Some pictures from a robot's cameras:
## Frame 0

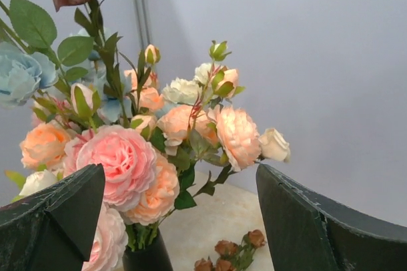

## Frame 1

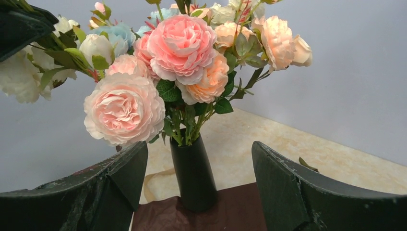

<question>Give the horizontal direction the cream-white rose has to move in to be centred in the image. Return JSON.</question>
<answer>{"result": "left"}</answer>
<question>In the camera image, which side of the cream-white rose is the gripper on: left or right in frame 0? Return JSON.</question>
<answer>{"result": "left"}</answer>
